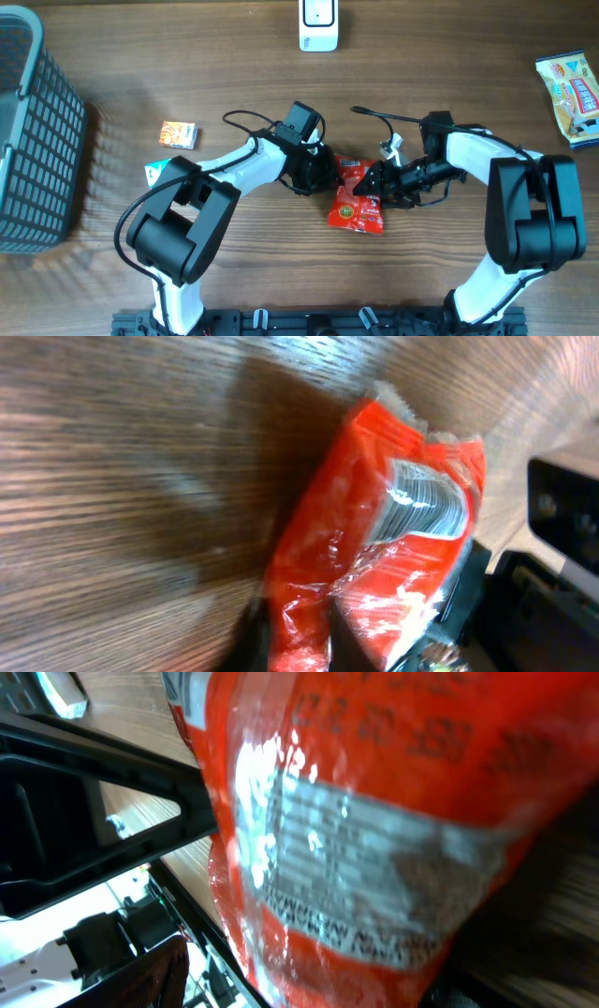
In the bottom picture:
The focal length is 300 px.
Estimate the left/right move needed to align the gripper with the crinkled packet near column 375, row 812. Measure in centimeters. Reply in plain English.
To line the gripper up with the crinkled packet near column 375, row 812, it needs to move 1.4cm to the right.
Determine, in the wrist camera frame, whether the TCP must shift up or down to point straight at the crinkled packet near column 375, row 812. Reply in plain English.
In the wrist camera frame, the gripper points at the crinkled packet near column 375, row 812 by going up.
